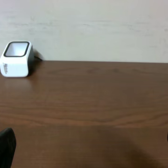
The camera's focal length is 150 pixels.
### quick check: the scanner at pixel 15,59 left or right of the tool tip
left

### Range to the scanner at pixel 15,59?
0.462 m

